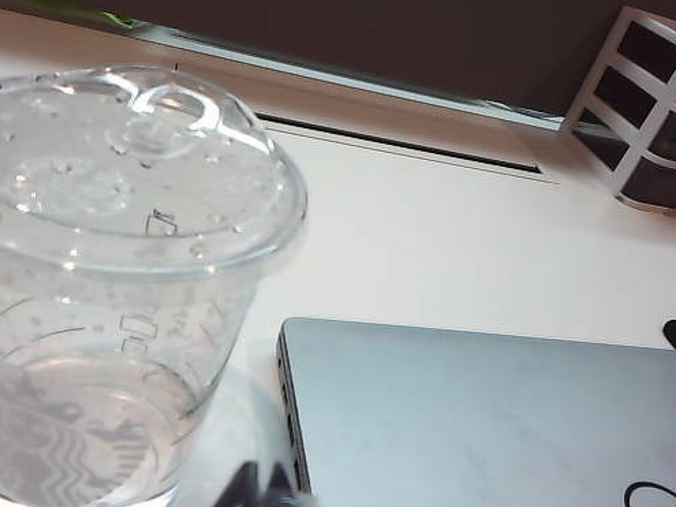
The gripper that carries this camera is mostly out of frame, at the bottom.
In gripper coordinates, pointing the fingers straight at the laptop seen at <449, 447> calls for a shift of 6.4 cm to the right and 13.5 cm down.
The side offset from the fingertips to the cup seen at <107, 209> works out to 4.0 cm to the left.
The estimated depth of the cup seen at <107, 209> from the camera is 13.9 cm.
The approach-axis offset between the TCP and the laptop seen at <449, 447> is 13.2 cm.
